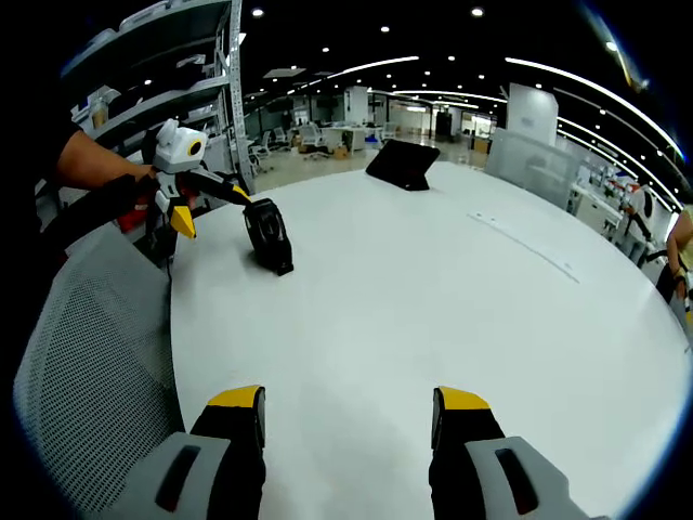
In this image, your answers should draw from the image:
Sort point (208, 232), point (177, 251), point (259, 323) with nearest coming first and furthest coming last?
1. point (259, 323)
2. point (177, 251)
3. point (208, 232)

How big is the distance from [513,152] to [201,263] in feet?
4.217

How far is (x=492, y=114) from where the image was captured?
149.56 inches

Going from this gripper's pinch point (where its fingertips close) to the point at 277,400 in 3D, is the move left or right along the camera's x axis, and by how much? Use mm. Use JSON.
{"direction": "left", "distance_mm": 64}

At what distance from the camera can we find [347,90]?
165.48 inches

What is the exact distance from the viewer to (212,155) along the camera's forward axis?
95.2 centimetres

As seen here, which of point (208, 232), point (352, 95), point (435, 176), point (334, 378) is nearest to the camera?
point (334, 378)

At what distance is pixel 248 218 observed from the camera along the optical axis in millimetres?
297

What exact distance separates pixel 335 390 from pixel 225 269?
0.247 m

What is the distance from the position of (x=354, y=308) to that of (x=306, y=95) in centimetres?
615.4

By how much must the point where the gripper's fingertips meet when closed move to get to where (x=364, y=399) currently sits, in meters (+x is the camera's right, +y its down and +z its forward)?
(0.009, 0.039, 0.043)

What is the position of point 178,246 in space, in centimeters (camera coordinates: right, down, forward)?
(-36.3, -6.3, 38.7)

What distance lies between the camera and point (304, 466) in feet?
0.403

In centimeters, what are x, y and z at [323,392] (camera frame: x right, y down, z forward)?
(-2.2, 9.8, 17.4)

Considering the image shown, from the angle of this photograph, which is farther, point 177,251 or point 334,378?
point 177,251

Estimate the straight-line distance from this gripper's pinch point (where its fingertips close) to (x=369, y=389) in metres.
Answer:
0.062

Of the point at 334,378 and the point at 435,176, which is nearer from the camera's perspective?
the point at 334,378

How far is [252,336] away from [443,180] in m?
0.726

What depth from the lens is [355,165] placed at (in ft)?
12.001

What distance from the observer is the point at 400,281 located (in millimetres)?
283

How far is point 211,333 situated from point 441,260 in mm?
317

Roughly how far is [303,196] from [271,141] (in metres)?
5.135

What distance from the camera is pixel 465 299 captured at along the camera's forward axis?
0.254 meters

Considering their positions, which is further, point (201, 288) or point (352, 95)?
point (352, 95)

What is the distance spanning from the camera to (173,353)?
19.4 centimetres

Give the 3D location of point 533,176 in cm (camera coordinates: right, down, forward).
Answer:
(87.2, -47.3, 74.7)

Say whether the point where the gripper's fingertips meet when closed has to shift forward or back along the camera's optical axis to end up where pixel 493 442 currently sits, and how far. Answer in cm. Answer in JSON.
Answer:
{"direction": "back", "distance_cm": 7.6}
